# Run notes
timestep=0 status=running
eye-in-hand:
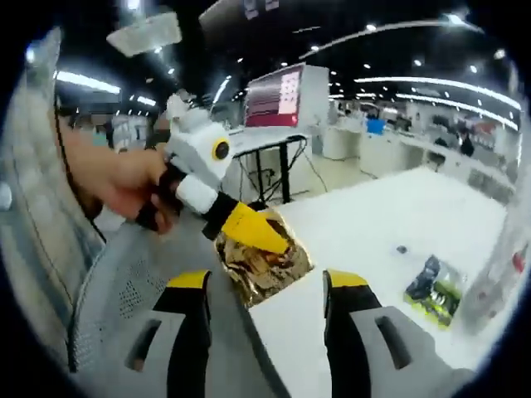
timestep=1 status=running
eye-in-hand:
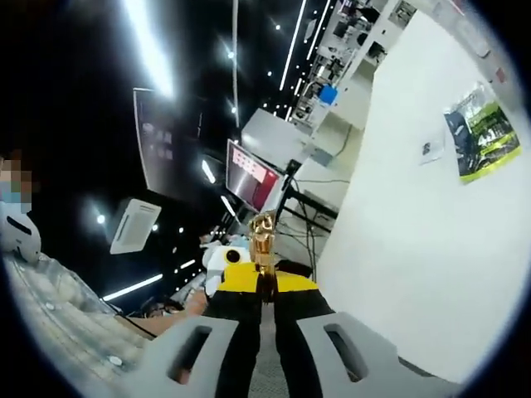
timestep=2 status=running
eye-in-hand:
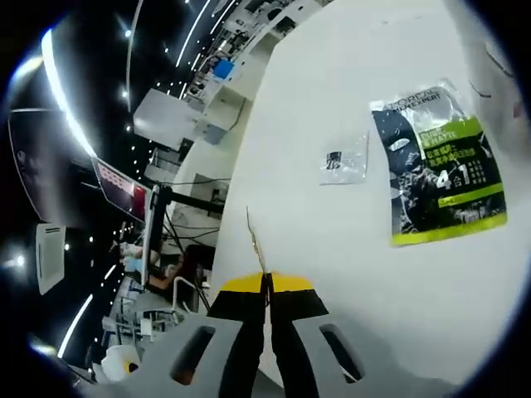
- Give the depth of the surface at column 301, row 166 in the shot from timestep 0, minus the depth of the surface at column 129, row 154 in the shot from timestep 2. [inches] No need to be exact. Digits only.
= -74
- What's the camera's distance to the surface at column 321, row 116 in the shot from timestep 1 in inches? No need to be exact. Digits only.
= 126
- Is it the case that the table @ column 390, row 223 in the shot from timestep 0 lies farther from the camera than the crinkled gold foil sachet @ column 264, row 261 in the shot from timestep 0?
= yes
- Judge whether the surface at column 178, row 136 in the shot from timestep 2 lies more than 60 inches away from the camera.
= yes
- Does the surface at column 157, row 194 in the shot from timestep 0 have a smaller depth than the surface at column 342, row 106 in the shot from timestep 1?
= yes
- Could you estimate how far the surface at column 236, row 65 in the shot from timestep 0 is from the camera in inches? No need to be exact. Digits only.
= 146
